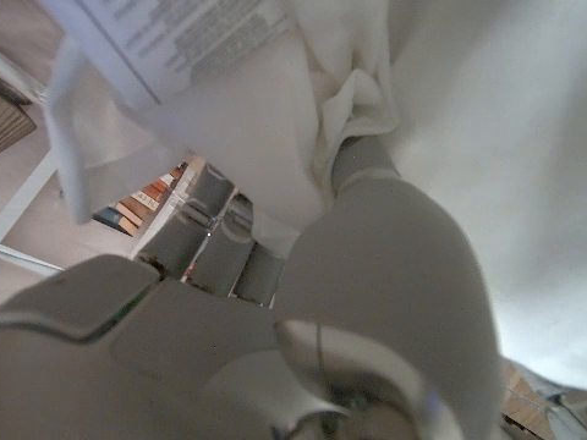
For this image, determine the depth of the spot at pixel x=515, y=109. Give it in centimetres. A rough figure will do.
I'd estimate 10 cm.
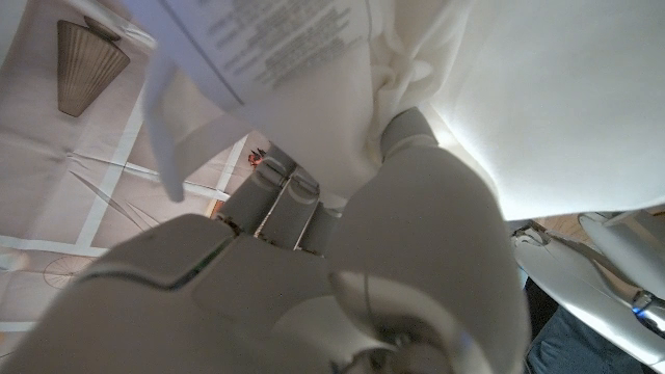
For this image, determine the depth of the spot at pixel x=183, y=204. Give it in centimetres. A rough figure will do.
I'd estimate 48 cm.
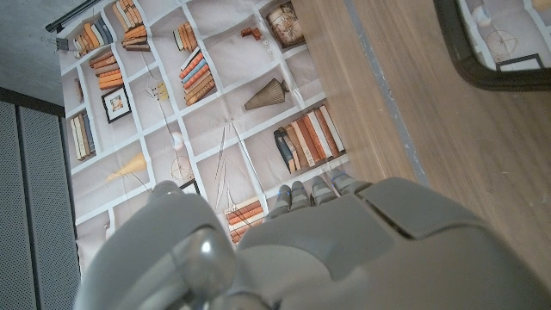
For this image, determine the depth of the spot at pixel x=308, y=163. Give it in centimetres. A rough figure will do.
I'd estimate 51 cm.
